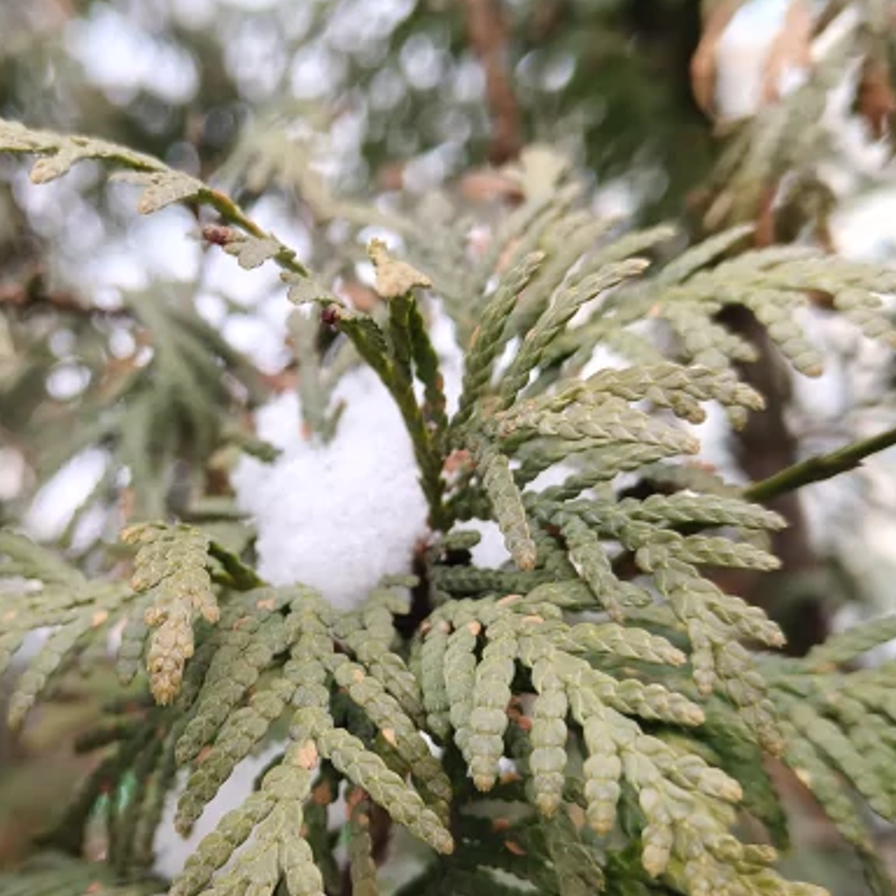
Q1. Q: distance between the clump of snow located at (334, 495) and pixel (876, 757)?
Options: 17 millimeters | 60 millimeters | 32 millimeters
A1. 60 millimeters

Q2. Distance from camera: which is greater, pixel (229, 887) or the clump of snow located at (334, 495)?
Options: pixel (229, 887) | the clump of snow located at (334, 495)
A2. the clump of snow located at (334, 495)

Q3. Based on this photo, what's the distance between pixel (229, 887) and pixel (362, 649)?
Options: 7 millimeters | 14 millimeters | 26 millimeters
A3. 26 millimeters

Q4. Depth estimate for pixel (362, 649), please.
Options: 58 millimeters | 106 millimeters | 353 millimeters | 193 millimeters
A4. 193 millimeters

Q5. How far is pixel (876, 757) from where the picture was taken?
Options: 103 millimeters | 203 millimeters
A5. 203 millimeters

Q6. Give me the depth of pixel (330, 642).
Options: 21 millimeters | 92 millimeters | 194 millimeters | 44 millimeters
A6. 194 millimeters

